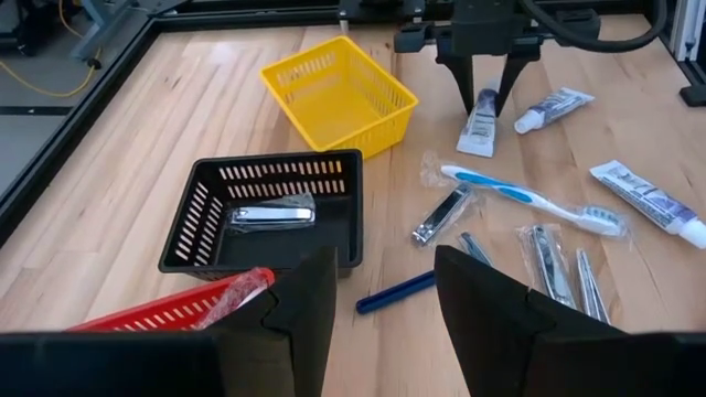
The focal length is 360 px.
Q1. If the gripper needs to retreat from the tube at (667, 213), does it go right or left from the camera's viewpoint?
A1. Left.

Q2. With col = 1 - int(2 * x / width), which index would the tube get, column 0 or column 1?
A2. Column 0.

